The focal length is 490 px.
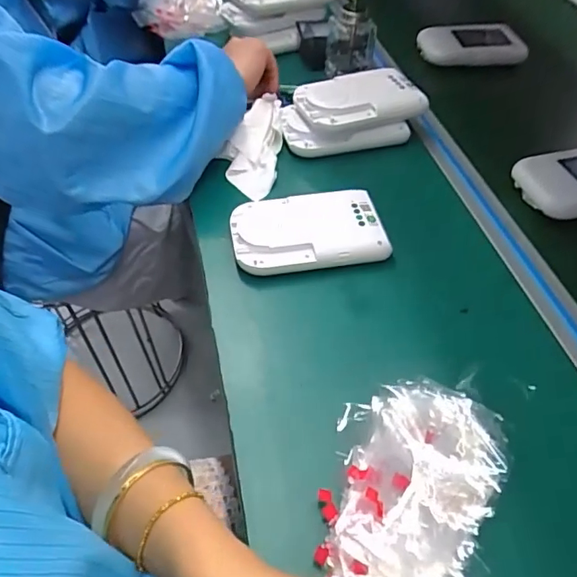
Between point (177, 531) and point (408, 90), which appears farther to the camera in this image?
point (408, 90)

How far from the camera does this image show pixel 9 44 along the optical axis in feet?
1.336

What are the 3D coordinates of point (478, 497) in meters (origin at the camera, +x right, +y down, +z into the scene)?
(0.127, 0.140, 0.329)

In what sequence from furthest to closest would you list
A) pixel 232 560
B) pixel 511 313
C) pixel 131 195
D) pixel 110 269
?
1. pixel 110 269
2. pixel 131 195
3. pixel 511 313
4. pixel 232 560

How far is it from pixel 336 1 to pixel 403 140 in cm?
29.3

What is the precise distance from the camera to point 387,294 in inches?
18.72

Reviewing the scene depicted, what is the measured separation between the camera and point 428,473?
0.340m

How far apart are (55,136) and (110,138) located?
53 mm

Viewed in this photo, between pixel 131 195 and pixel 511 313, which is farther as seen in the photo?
pixel 131 195

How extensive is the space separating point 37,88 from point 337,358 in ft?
1.172

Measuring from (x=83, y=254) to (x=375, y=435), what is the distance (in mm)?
568

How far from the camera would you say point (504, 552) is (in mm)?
463

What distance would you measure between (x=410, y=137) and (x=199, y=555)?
1.736 ft

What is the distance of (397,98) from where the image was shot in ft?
1.972

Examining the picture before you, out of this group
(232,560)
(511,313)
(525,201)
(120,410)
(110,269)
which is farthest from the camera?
(110,269)

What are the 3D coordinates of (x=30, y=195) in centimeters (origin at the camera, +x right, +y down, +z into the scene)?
(-25.6, -9.3, 48.8)

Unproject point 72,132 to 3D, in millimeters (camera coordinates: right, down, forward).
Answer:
(-192, -139, 439)

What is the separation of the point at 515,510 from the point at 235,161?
46.9cm

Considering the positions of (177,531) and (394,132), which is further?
(394,132)

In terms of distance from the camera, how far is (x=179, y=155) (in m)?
0.515

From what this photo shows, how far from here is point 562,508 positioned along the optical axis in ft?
1.471

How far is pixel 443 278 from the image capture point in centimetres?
47.2

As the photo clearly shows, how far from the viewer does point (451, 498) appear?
330mm
